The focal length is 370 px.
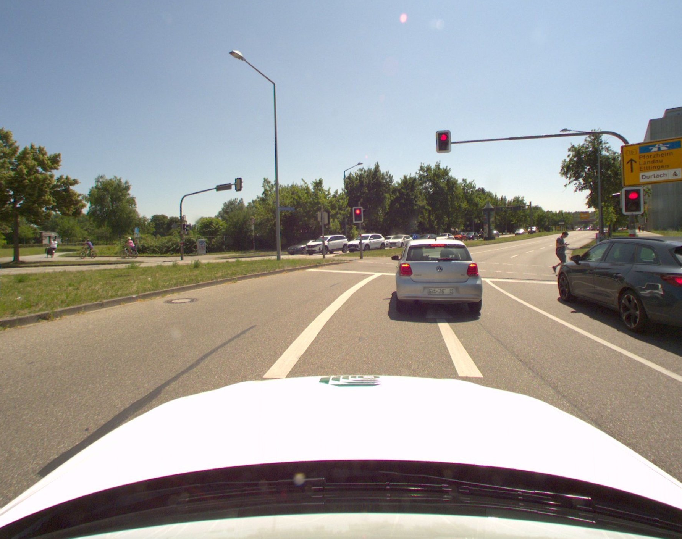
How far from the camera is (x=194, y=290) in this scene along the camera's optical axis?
11.1 metres

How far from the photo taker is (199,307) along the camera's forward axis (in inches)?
332

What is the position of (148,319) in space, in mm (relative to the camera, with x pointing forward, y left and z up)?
(7207, 3683, -917)

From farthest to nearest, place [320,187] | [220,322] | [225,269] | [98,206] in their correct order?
[98,206] > [320,187] > [225,269] > [220,322]

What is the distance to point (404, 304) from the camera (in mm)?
7453

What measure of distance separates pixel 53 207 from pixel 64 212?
151cm

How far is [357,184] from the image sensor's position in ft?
158

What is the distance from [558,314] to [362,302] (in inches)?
155

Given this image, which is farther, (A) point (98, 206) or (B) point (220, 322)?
(A) point (98, 206)

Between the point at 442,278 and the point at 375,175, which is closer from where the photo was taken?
the point at 442,278

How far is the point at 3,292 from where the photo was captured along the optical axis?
711 cm

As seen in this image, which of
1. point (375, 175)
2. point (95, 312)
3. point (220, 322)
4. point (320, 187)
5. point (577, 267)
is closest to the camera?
point (220, 322)

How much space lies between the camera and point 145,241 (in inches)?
1707

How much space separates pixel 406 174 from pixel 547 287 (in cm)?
4720

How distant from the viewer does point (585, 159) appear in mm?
32840

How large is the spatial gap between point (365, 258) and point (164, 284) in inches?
573

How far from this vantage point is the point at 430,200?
206ft

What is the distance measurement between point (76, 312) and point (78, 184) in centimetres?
3003

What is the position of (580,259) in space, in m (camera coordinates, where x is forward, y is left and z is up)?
(7.61, -4.92, 0.22)

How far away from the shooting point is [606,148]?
32585 mm

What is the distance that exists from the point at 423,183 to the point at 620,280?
59.3 metres

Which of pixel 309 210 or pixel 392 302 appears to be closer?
pixel 392 302

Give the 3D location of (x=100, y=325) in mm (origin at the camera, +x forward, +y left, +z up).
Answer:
(6833, 4345, -971)
